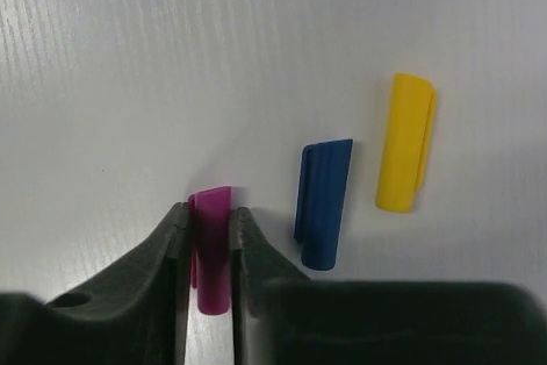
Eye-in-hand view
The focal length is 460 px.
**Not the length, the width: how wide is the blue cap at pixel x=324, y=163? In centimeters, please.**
Approx. 1.4 cm

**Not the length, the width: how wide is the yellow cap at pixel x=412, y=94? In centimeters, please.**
Approx. 1.4 cm

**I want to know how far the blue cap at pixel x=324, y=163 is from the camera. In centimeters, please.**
Approx. 14.0 cm

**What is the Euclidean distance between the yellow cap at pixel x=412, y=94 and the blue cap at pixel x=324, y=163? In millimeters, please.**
Approx. 33 mm

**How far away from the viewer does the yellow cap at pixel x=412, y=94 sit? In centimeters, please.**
Approx. 13.5 cm

